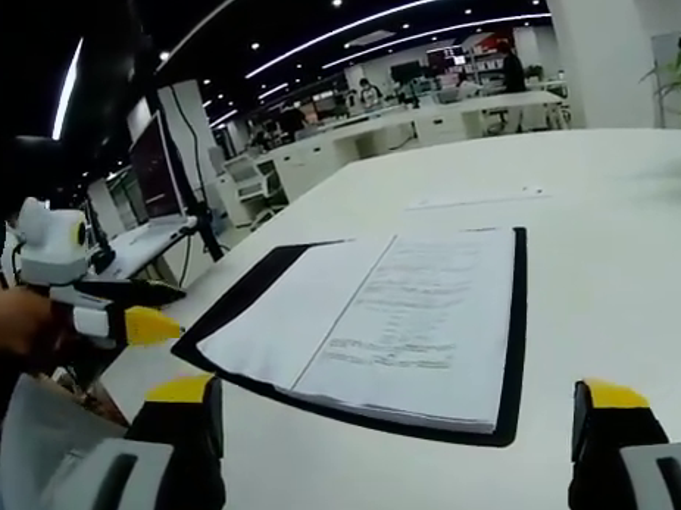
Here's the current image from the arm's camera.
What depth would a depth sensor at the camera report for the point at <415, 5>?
3752 mm
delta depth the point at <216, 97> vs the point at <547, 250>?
4995 mm
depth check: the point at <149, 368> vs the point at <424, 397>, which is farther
the point at <149, 368>
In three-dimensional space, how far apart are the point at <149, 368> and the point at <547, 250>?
609 mm
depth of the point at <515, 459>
149 mm
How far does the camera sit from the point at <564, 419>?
153 mm
